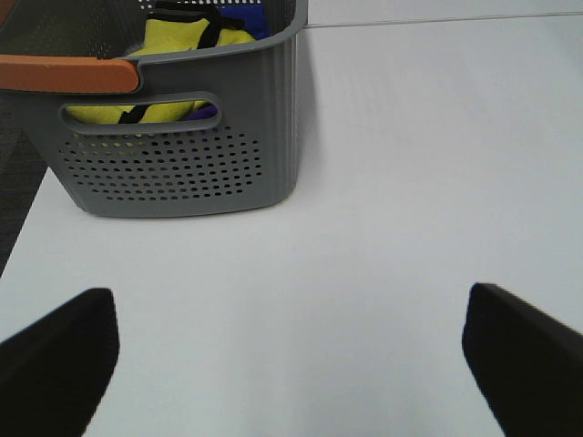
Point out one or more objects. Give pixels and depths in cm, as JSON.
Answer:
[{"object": "orange strip", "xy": [68, 73], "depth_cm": 29.2}]

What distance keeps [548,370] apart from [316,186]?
37.5 centimetres

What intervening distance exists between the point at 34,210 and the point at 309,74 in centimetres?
35.1

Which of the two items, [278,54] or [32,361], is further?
[278,54]

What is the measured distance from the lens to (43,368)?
0.289 ft

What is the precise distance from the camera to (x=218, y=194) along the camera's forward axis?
0.41 metres

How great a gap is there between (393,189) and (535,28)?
35.9 cm

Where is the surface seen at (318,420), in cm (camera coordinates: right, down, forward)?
(2.0, 15.6, 32.0)

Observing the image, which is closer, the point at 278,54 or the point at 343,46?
the point at 278,54

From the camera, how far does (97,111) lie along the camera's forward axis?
359 mm

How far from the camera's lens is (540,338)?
0.09 meters

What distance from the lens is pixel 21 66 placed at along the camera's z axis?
291 millimetres

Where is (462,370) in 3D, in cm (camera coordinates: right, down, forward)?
(12.8, 12.8, 33.7)

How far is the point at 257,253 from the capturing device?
41.0 cm

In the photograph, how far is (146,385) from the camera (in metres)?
0.34

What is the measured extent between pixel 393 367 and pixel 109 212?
0.29 m

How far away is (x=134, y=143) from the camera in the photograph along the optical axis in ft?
1.16

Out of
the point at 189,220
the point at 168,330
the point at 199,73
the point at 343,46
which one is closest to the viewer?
the point at 199,73
